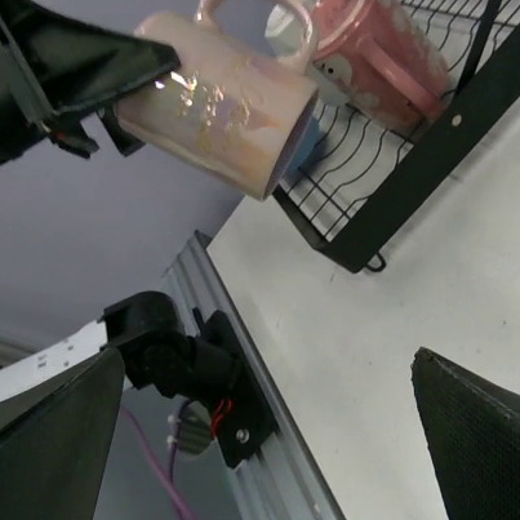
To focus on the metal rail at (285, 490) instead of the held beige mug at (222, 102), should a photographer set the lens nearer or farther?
farther

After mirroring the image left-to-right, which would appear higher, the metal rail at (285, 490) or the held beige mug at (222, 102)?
the held beige mug

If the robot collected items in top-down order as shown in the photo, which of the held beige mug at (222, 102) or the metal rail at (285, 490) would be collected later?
the metal rail

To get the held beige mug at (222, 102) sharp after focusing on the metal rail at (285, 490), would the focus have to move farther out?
no

